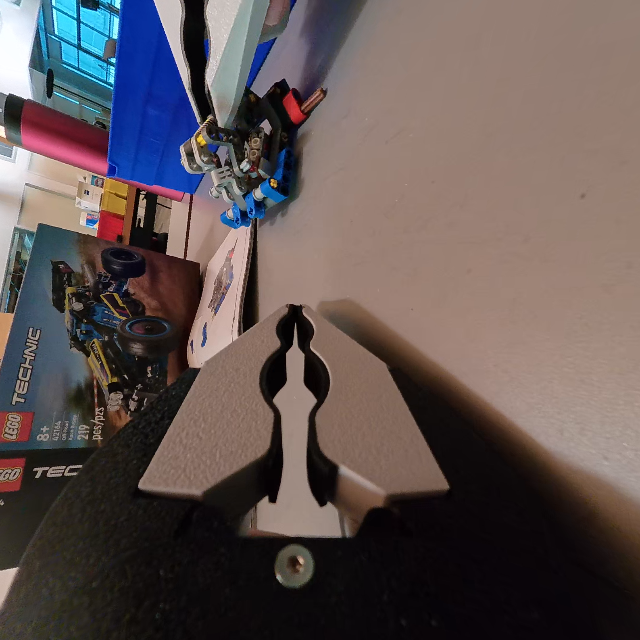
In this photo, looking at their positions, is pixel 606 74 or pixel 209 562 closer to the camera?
pixel 209 562

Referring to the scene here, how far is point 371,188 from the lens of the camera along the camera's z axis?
0.141 m

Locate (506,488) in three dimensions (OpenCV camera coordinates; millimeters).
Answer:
(37, 34, 66)

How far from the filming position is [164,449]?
68 millimetres

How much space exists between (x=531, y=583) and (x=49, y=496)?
269mm

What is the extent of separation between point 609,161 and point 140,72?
1.102 feet

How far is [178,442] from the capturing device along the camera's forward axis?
0.230ft

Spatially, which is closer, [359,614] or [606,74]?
[359,614]

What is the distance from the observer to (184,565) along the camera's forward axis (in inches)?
1.81

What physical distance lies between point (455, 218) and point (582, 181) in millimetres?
31

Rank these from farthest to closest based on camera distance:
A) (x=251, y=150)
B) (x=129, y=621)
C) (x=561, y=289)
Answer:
(x=251, y=150)
(x=561, y=289)
(x=129, y=621)

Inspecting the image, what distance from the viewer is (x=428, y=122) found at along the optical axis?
0.121 meters

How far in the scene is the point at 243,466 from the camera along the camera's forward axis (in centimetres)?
6.5

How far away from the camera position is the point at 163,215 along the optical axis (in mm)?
3929

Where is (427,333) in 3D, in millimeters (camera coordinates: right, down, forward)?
(33, 5, 105)

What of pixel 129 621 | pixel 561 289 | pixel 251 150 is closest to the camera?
pixel 129 621

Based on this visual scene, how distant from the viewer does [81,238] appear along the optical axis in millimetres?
284

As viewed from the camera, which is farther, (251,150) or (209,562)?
(251,150)

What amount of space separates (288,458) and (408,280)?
10.2cm

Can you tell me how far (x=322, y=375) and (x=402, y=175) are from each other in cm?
8.2

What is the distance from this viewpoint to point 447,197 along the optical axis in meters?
0.109

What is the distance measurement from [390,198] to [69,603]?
139 mm

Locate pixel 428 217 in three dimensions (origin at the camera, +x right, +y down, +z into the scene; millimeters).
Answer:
(35, -33, 114)
